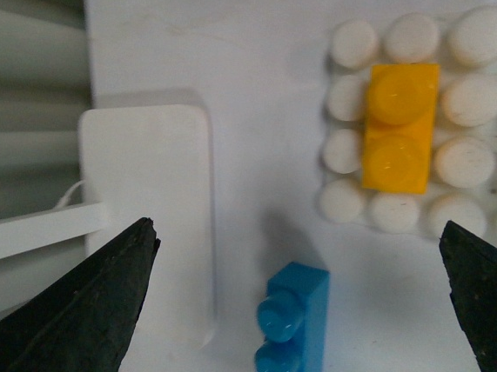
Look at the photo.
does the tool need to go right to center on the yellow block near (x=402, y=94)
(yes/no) Yes
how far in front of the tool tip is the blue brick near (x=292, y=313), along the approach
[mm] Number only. 70
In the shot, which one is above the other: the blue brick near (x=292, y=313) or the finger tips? The finger tips
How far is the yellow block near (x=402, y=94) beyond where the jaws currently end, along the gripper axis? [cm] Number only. 10.9
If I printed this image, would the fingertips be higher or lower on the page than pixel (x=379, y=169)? Lower
